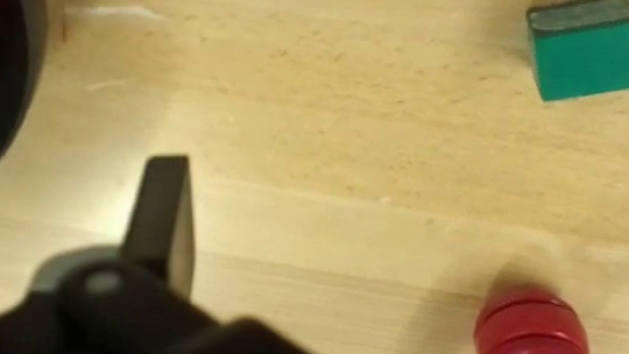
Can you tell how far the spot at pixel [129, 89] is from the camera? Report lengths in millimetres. About 409 mm
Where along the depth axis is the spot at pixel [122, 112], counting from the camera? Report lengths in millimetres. About 414 mm
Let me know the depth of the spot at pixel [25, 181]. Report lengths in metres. About 0.441 m
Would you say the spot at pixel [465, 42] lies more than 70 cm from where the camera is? Nope
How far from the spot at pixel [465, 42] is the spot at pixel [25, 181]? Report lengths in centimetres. About 23.4 cm
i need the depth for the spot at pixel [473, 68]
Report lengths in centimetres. About 37.7 cm
